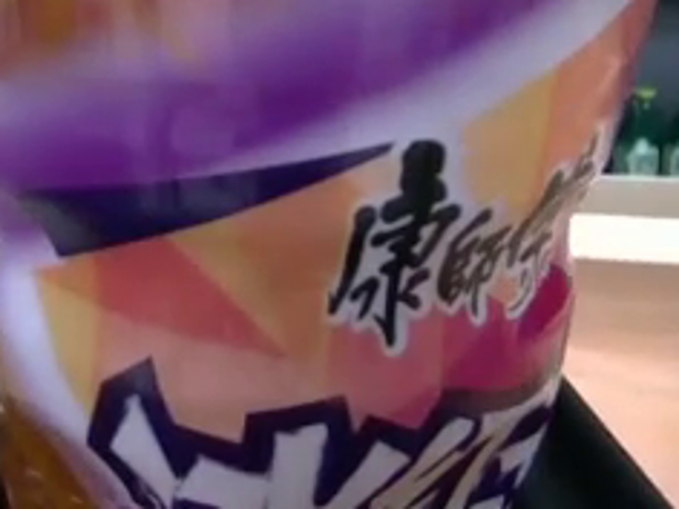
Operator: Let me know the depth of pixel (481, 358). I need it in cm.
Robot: The camera is 7.7cm from pixel (481, 358).
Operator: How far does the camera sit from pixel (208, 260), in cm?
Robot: The camera is 6.6cm from pixel (208, 260).
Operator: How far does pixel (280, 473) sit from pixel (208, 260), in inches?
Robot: About 0.8in, straight-line.
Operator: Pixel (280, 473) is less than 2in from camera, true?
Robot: No.
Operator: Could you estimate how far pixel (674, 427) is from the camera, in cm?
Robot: Roughly 53.6cm.
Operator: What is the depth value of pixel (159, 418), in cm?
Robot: 7.1cm from the camera.
